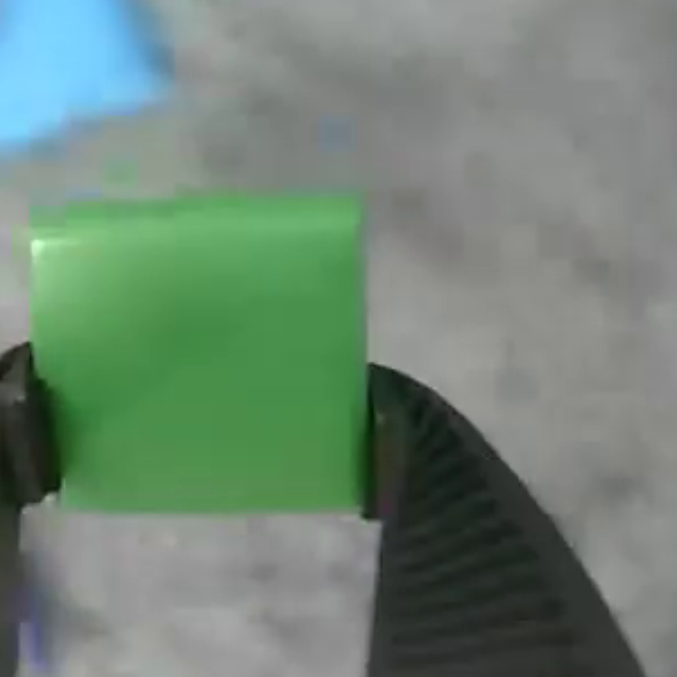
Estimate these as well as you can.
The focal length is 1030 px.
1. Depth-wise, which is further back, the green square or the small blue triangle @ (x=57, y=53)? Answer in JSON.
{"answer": "small blue triangle"}
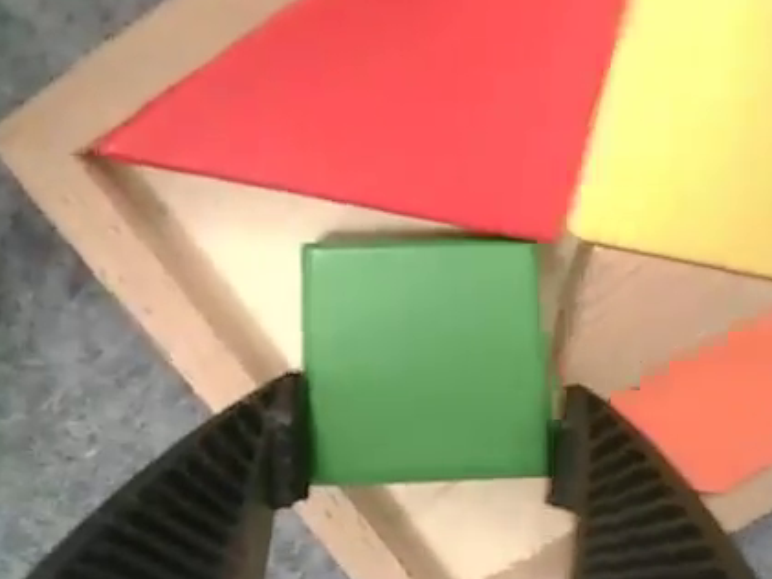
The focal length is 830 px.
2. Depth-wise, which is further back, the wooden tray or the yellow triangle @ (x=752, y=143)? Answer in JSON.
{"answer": "wooden tray"}
